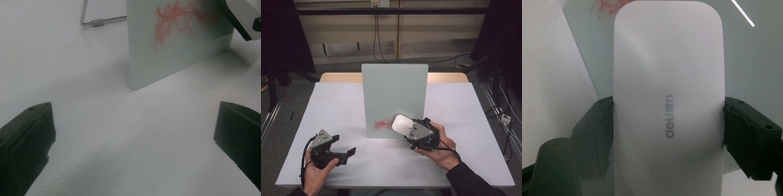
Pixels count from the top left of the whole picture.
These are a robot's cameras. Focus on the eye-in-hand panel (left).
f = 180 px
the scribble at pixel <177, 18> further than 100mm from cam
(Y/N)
Y

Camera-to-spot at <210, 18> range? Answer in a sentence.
In this image, the depth of the spot at <210, 18> is roughly 238mm.

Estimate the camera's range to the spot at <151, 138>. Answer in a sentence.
Looking through the camera, the spot at <151, 138> is about 161mm away.

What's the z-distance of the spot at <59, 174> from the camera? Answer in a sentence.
The spot at <59, 174> is at a depth of 125mm.

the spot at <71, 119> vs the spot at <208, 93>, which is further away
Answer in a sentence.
In this photo, of the spot at <71, 119> and the spot at <208, 93>, the more distant one is the spot at <208, 93>.

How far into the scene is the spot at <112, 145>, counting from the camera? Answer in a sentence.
The spot at <112, 145> lies at roughly 148mm from the camera.

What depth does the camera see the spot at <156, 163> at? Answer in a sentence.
The spot at <156, 163> has a depth from the camera of 146mm.

